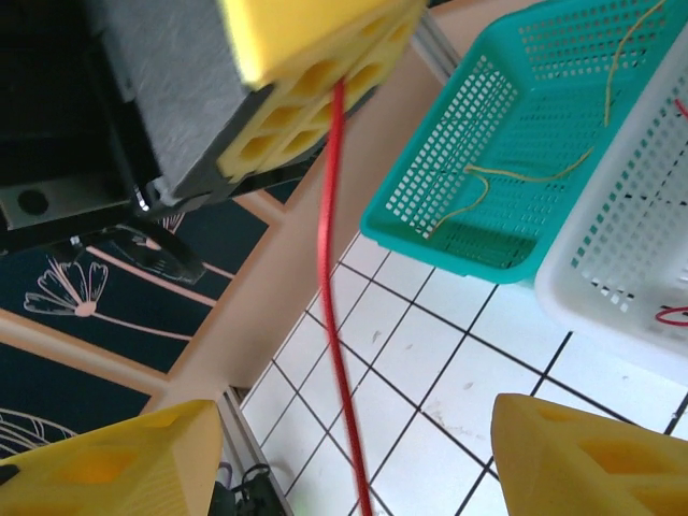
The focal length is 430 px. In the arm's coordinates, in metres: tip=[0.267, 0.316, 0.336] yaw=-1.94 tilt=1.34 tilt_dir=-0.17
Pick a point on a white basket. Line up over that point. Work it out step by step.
White basket: at (615, 266)
Going straight down, the gripper lands: below the image
Offset right in the image ≈ 0.063 m
Offset up in the image ≈ 0.203 m
Image right, in the arm's axes = (cos(yaw), sin(yaw)) = (cos(-1.94), sin(-1.94)) = (-0.361, -0.933)
Image up, in the arm's axes = (-sin(yaw), cos(yaw)) = (0.933, -0.361)
Move = offset right × image right + offset up × image up = 0.063 × (-0.361, -0.933) + 0.203 × (0.933, -0.361) = (0.167, -0.132) m
Goal = tip + move = (0.267, 0.316) + (0.167, -0.132) = (0.434, 0.184) m
Length of the move = √(0.167² + (-0.132)²) = 0.213 m
Already lined up (within 0.02 m)? 0.213 ≥ 0.02, so no
